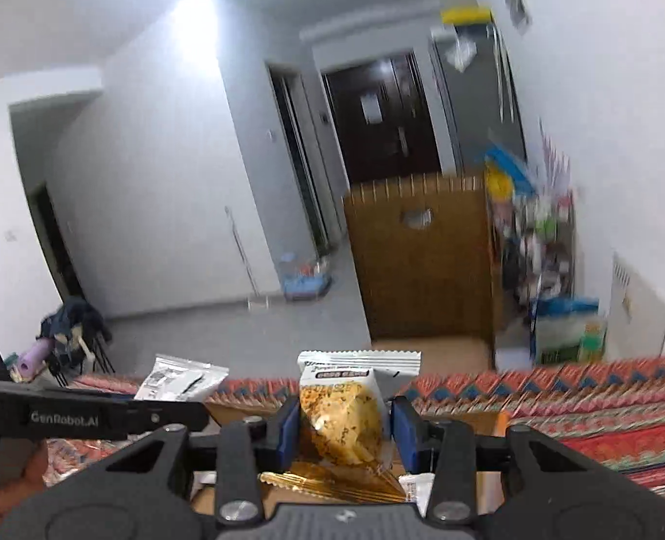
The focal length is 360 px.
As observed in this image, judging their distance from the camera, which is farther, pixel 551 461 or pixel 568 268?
pixel 568 268

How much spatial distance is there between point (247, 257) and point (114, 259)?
166.1cm

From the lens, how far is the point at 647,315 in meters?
0.705

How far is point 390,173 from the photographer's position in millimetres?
4285

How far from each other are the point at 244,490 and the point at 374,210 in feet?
3.019

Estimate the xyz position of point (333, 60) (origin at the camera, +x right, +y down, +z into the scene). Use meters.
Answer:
(-0.012, -2.591, 3.923)

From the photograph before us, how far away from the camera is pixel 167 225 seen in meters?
2.849

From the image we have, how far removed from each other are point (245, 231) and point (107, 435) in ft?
8.354

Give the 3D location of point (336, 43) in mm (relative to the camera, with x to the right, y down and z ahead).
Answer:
(18, -2792, 3810)

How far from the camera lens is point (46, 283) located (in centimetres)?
207.4

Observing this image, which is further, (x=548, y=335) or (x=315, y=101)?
(x=315, y=101)

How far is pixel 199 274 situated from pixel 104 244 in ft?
4.237

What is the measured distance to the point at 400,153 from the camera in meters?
4.163

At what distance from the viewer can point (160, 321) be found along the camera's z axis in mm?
3146

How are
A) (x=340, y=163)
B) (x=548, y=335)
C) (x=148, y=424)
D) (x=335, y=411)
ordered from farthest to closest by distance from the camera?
1. (x=340, y=163)
2. (x=548, y=335)
3. (x=148, y=424)
4. (x=335, y=411)

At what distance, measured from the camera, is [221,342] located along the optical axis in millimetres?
2386

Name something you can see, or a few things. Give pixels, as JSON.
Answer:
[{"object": "box", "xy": [486, 488]}, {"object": "silver packet", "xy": [180, 377]}]

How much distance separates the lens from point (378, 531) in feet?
0.149
